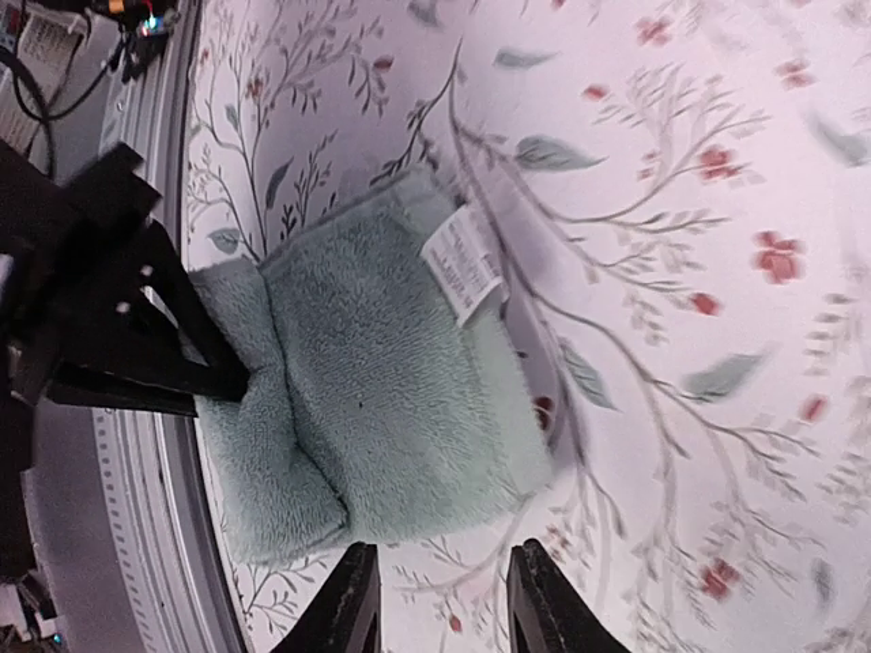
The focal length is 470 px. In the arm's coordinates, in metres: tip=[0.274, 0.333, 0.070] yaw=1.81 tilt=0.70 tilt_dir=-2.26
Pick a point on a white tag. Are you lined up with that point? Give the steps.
White tag: pixel (457, 255)
Where the gripper would land, going straight down: (520, 496)
Error right in the picture ≈ -0.015 m
Error up in the picture ≈ 0.080 m
Picture right, in the arm's axes = (cos(yaw), sin(yaw)) = (cos(1.81), sin(1.81)) = (-0.237, 0.972)
Picture up, in the arm's axes = (-sin(yaw), cos(yaw)) = (-0.972, -0.237)
Move = error right × picture right + error up × picture up = -0.015 × (-0.237, 0.972) + 0.080 × (-0.972, -0.237) = (-0.074, -0.034) m
New position = tip + move = (0.274, 0.333) + (-0.074, -0.034) = (0.200, 0.299) m
Length of the move = √((-0.074)² + (-0.034)²) = 0.081 m
Lined up (within 0.02 m)? 0.081 ≥ 0.02, so no
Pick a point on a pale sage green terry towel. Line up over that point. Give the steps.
Pale sage green terry towel: pixel (383, 425)
Where the gripper would land, going straight down: (520, 496)
Error right in the picture ≈ -0.050 m
Error up in the picture ≈ 0.023 m
Picture right, in the arm's axes = (cos(yaw), sin(yaw)) = (cos(1.81), sin(1.81)) = (-0.237, 0.972)
Picture up, in the arm's axes = (-sin(yaw), cos(yaw)) = (-0.972, -0.237)
Move = error right × picture right + error up × picture up = -0.050 × (-0.237, 0.972) + 0.023 × (-0.972, -0.237) = (-0.011, -0.054) m
New position = tip + move = (0.274, 0.333) + (-0.011, -0.054) = (0.263, 0.279) m
Length of the move = √((-0.011)² + (-0.054)²) = 0.055 m
Lined up to begin with (within 0.02 m)? 0.055 ≥ 0.02, so no
